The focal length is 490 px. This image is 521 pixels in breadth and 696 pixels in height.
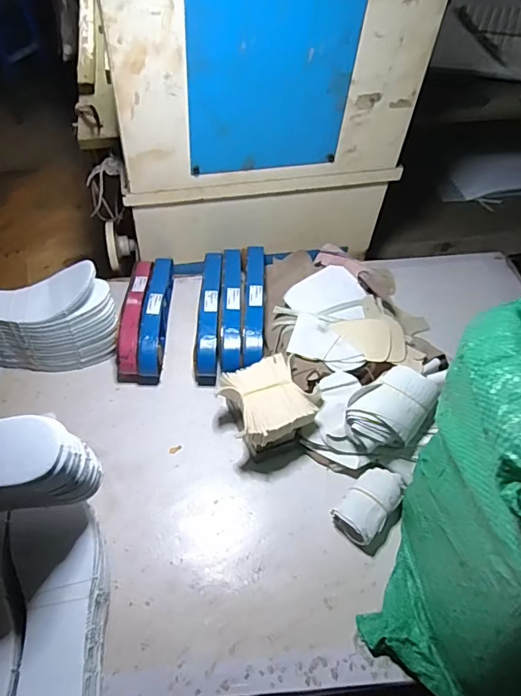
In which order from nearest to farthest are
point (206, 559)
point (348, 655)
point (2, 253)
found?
point (348, 655) → point (206, 559) → point (2, 253)

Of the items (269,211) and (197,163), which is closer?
(197,163)

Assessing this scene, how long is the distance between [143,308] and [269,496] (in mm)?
368

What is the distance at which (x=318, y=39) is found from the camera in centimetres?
73.7

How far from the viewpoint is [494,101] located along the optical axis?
1.111 meters

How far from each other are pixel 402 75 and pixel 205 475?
669mm

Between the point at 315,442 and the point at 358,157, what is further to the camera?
the point at 358,157

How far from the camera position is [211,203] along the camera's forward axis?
2.973ft

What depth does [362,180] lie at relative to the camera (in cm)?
93.1

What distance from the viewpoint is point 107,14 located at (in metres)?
0.653

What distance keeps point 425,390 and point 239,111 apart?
498 mm

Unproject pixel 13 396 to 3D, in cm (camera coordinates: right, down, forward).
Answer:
(-41.7, 8.1, 78.4)

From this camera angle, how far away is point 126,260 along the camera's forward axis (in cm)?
100.7

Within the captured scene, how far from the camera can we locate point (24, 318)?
2.433 ft

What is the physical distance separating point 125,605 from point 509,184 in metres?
1.289

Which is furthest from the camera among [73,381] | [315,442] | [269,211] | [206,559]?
[269,211]

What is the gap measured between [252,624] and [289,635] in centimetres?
4.8

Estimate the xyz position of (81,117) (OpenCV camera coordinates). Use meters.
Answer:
(-0.338, -0.428, 0.932)

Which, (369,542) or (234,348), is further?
(234,348)

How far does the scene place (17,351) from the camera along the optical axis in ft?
2.563

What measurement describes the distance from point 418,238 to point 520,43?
0.466 metres

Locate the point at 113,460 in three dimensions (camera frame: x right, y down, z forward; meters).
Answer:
(-0.226, 0.173, 0.721)

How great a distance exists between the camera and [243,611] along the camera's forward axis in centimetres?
60.5
